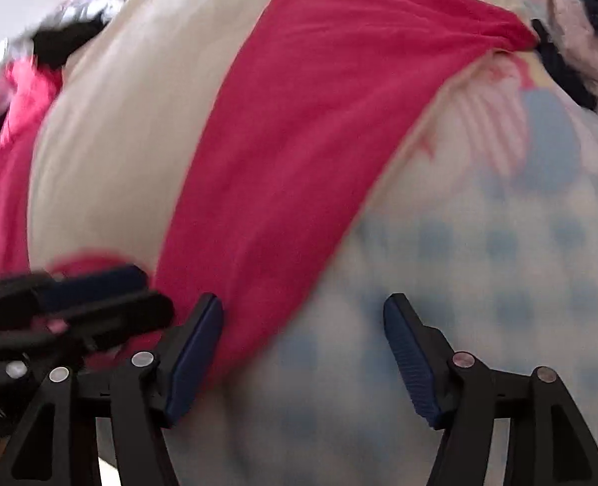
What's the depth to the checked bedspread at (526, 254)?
Roughly 0.113 m from the viewpoint.
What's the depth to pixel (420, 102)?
Roughly 0.152 m from the viewpoint.
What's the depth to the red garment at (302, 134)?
Roughly 0.158 m from the viewpoint.
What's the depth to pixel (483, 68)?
Roughly 0.157 m from the viewpoint.
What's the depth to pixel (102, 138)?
Roughly 0.207 m from the viewpoint.
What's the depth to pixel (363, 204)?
Roughly 0.139 m from the viewpoint.
